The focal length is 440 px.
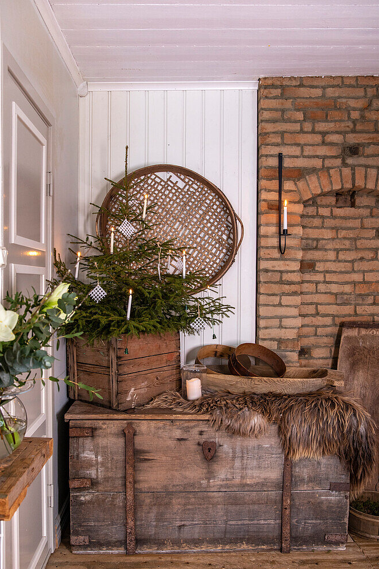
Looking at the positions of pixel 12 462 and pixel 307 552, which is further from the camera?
pixel 307 552

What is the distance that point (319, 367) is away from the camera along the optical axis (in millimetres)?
2638

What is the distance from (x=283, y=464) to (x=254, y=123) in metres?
1.95

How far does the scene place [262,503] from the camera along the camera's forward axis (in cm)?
213

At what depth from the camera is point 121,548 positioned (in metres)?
2.11

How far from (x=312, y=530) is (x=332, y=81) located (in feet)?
8.10

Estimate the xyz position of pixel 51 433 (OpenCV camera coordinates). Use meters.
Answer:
(-0.66, 0.72, 2.11)

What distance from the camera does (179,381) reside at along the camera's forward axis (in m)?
2.40

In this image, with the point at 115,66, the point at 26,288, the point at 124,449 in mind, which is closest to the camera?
the point at 26,288

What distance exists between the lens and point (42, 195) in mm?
2008

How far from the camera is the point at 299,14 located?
204cm

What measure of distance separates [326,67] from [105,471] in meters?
2.47

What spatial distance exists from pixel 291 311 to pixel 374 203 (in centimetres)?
88

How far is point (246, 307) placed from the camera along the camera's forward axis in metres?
2.71

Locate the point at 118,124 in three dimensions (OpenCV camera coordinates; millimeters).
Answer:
(-435, -973, 2720)

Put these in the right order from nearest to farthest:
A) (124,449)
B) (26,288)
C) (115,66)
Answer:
(26,288)
(124,449)
(115,66)

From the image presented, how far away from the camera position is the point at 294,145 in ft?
8.78

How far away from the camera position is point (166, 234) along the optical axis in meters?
2.66

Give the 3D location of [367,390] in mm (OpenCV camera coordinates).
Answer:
(1070, 635, 2662)

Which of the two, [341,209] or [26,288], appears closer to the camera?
[26,288]

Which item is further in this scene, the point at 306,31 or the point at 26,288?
the point at 306,31

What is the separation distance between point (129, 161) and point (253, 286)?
3.50ft

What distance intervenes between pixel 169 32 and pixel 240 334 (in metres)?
1.67
